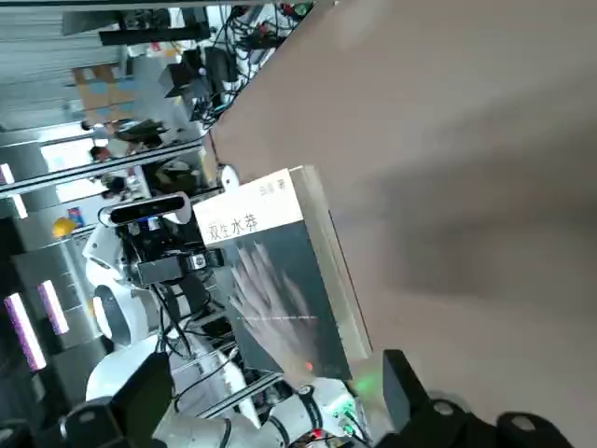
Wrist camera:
Query: The spot at (363, 434) is less than 2200 millimeters from camera, true?
Result: yes
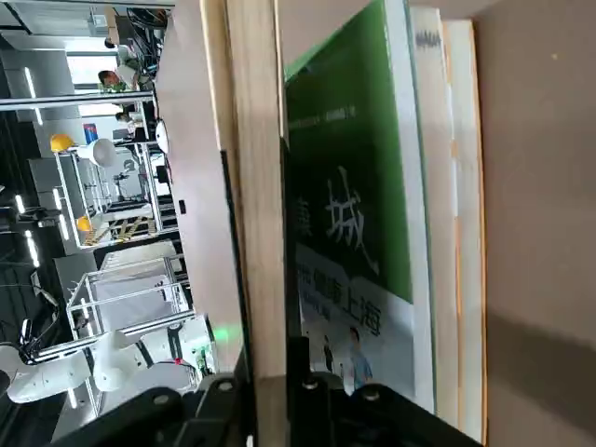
Query: The green-and-white book at (358, 185) is less than 300 millimeters from camera, true?
Result: yes
